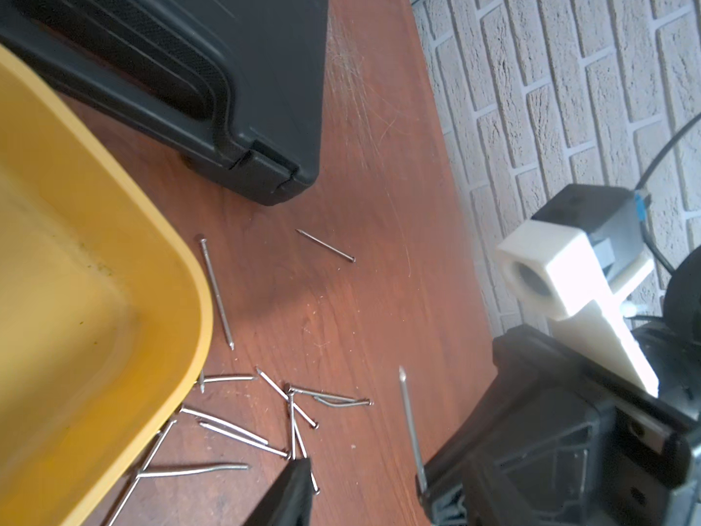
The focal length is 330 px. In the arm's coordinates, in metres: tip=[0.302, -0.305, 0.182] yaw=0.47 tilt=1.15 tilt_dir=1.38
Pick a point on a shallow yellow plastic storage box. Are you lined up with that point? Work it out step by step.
Shallow yellow plastic storage box: pixel (71, 312)
Going straight down, the gripper lands at: (159, 435)
Gap right in the image ≈ -0.052 m
Gap up in the image ≈ 0.057 m
Image right, in the arm's axes = (cos(yaw), sin(yaw)) = (cos(0.47), sin(0.47)) = (0.892, 0.453)
Image up, in the arm's axes = (-sin(yaw), cos(yaw)) = (-0.453, 0.892)
Move = gap right × image right + gap up × image up = -0.052 × (0.892, 0.453) + 0.057 × (-0.453, 0.892) = (-0.072, 0.027) m
Target = tip + move = (0.302, -0.305) + (-0.072, 0.027) = (0.230, -0.278) m
Distance to move = √((-0.072)² + 0.027²) = 0.077 m
Lined up (within 0.02 m)? 0.077 ≥ 0.02, so no
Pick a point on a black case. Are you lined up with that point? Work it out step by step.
Black case: pixel (195, 57)
Going straight down, the gripper lands at: (159, 435)
Gap right in the image ≈ -0.042 m (measured parallel to the ground, though from here the point appears right of the landing spot)
Gap up in the image ≈ 0.186 m
Image right, in the arm's axes = (cos(yaw), sin(yaw)) = (cos(0.47), sin(0.47)) = (0.892, 0.453)
Image up, in the arm's axes = (-sin(yaw), cos(yaw)) = (-0.453, 0.892)
Move = gap right × image right + gap up × image up = -0.042 × (0.892, 0.453) + 0.186 × (-0.453, 0.892) = (-0.122, 0.147) m
Target = tip + move = (0.302, -0.305) + (-0.122, 0.147) = (0.180, -0.158) m
Distance to move = √((-0.122)² + 0.147²) = 0.191 m
Lined up (within 0.02 m)? 0.191 ≥ 0.02, so no
